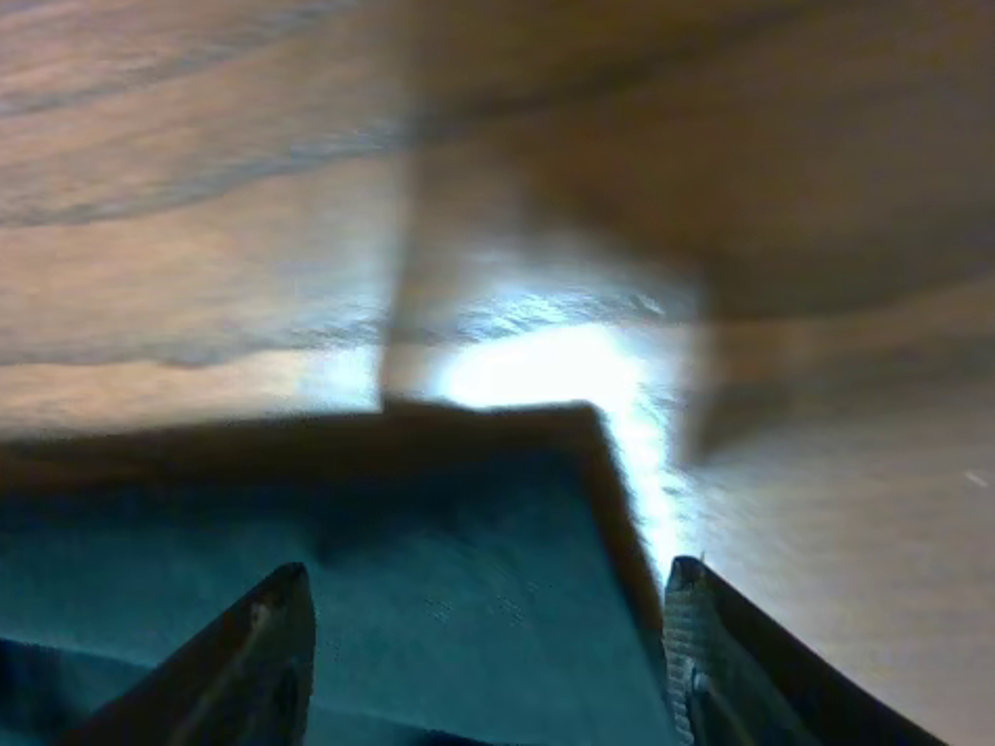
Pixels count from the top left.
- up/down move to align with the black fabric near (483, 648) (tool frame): down 1.1 inches
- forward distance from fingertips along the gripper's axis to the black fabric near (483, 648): 0.8 inches
